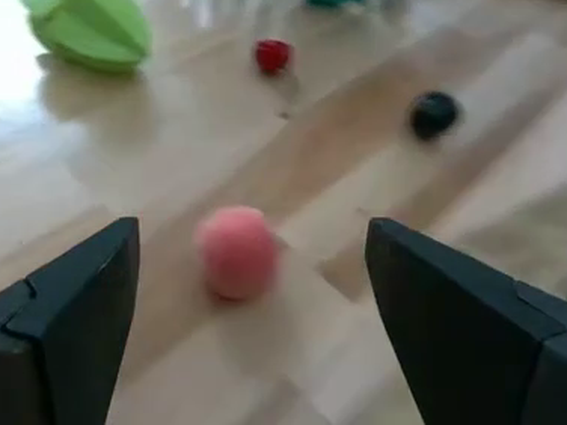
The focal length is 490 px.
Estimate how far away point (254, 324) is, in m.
0.179
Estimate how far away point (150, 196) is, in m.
0.214
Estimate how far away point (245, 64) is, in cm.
28.6
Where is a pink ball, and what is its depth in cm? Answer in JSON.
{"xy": [239, 252], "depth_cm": 16.8}
